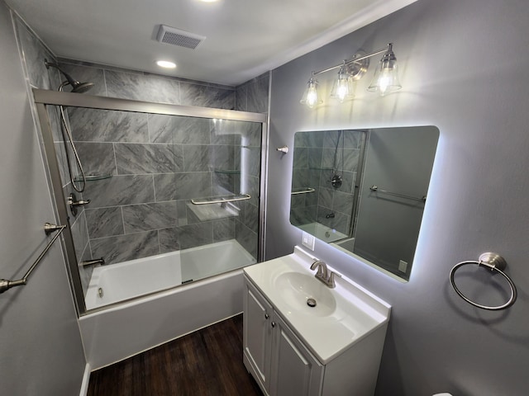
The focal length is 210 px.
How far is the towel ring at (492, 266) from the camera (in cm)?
77.3
